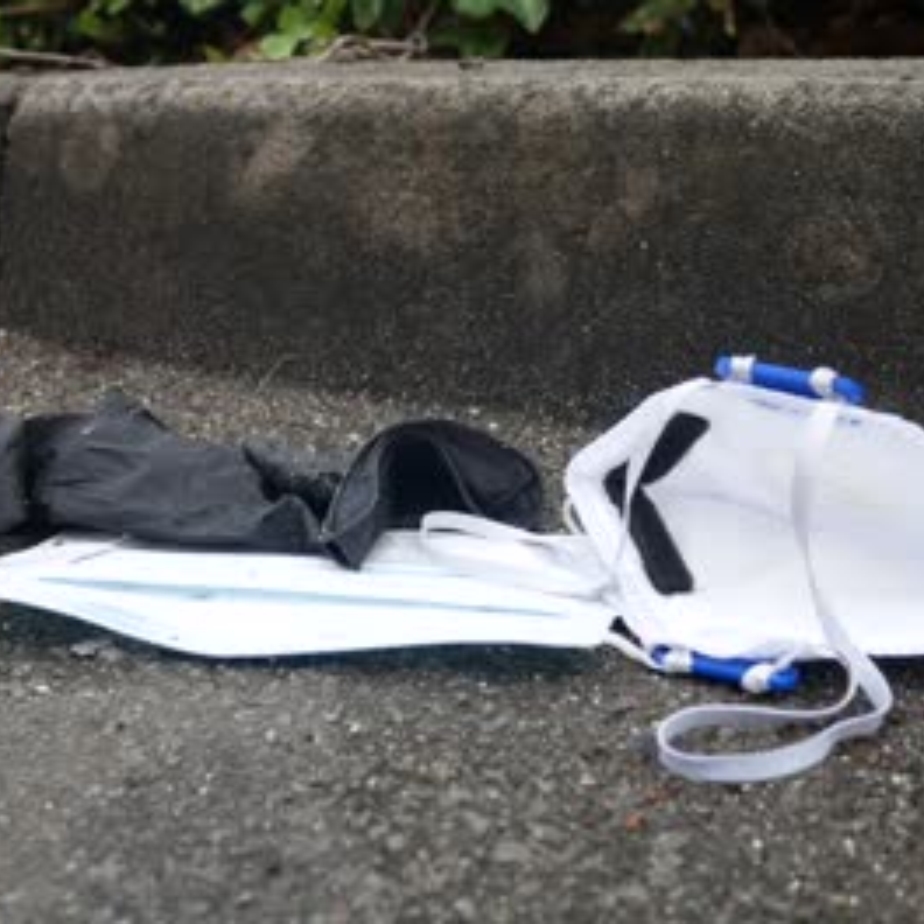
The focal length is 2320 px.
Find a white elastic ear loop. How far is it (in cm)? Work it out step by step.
Pixel: (771, 715)
Opposite edges: (754, 782), (838, 407)
Apparent size = √((838 − 754)² + (782 − 407)²) = 384 px
Physical size ≈ 8.2 cm
Distance = focal length × physical size / apparent size = 2320 × 8.2 / 384 = 49.5 cm
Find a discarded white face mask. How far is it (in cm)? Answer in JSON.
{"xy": [274, 596], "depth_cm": 57.0}
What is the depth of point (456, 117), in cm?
71.5
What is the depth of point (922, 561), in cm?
55.5
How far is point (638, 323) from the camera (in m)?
0.690
